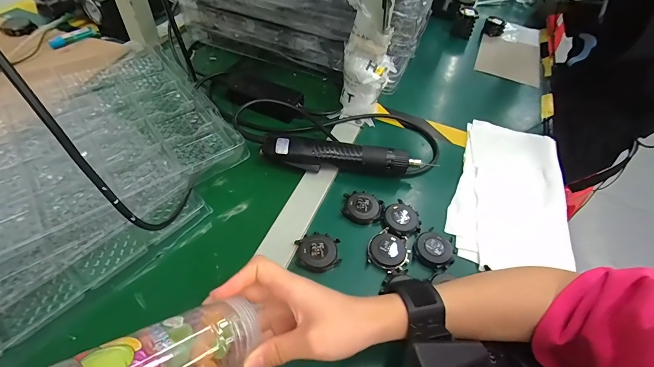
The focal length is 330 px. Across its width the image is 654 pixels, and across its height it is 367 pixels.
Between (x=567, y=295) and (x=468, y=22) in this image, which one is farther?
(x=468, y=22)

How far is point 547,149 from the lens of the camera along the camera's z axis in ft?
1.645

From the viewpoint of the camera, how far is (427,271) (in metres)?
0.376

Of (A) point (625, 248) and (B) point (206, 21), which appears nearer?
(B) point (206, 21)

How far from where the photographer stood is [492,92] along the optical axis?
66.2 centimetres

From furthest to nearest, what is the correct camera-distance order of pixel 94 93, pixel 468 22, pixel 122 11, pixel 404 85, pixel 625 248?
pixel 625 248 > pixel 404 85 > pixel 468 22 > pixel 122 11 > pixel 94 93

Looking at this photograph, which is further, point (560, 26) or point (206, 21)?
point (560, 26)

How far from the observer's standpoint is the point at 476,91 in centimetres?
69.1

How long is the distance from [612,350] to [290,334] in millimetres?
244

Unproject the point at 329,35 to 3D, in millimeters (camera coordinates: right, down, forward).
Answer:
(5, -249, 557)

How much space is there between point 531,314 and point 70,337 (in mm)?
431

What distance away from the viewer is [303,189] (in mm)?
450

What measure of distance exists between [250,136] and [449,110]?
554 millimetres

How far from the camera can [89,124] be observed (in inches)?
17.19

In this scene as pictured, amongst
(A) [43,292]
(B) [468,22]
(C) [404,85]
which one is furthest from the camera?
(C) [404,85]

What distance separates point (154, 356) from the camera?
19.5cm

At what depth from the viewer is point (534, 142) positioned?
1.699ft

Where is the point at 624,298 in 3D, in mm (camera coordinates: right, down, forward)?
(231, 90, 253)

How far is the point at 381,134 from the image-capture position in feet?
2.378

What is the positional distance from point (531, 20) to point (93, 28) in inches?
38.89

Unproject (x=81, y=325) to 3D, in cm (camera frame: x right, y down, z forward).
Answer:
(-23.9, 13.9, 32.3)

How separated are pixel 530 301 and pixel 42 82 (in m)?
0.663

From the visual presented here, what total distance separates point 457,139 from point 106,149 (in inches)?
19.67
